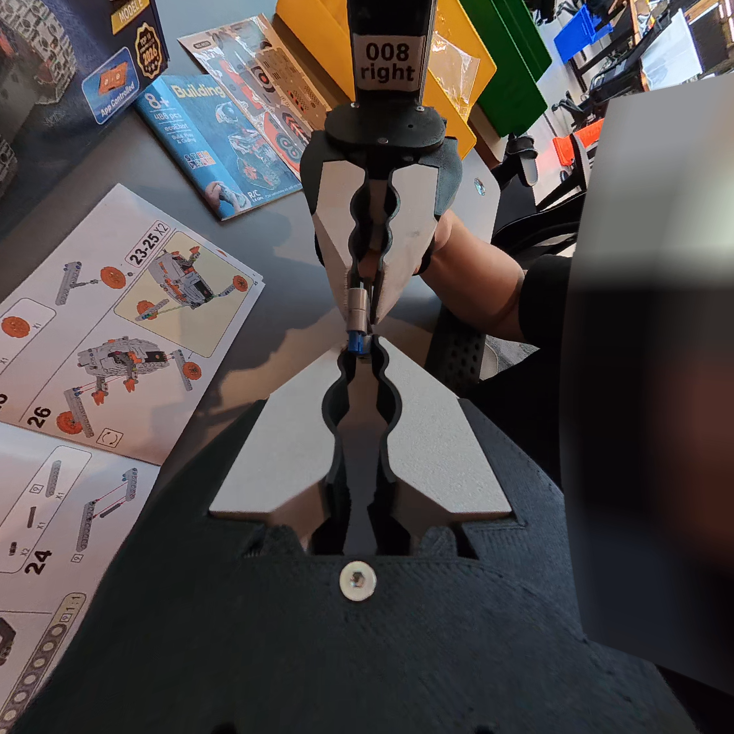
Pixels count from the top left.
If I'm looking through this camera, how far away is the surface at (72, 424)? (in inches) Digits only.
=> 7.8
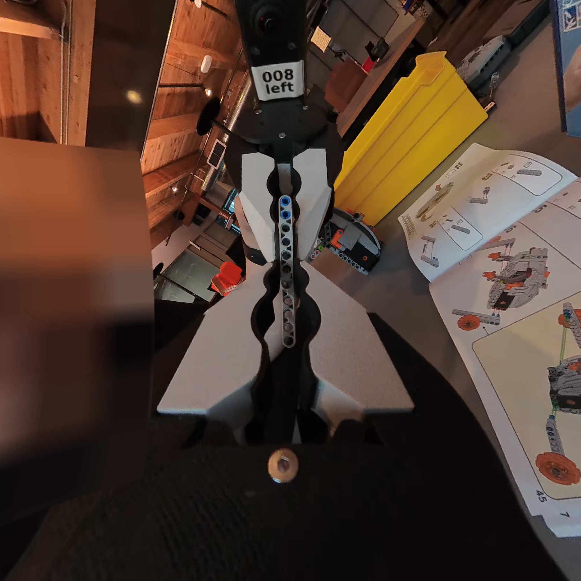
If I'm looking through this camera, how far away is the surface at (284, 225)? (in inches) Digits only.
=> 6.0
